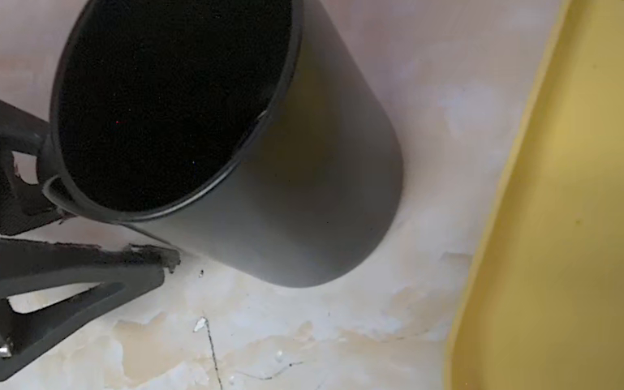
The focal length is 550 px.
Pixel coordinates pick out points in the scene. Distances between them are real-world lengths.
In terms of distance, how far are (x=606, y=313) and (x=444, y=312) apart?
0.151 feet

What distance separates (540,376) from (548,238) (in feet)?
0.132

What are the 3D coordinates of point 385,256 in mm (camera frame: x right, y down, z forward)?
(25, 22, 204)

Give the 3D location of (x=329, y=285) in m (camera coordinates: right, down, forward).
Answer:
(0.005, 0.033, 0.210)

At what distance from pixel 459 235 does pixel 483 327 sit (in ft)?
0.103

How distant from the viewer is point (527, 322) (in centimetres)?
17.8

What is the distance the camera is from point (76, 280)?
0.591 ft

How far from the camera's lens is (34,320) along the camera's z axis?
0.195m

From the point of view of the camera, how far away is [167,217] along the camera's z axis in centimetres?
13.3

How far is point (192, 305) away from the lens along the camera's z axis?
0.230 metres

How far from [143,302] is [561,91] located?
0.182 m

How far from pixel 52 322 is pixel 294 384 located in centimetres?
9.6

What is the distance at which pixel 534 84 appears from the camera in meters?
0.190

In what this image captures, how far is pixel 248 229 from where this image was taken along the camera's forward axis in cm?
15.1

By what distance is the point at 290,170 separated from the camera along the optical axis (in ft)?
0.467

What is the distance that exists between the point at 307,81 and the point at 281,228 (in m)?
0.042

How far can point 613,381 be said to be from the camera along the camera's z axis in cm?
16.5

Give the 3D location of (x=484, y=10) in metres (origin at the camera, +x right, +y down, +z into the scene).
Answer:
(0.061, -0.062, 0.218)
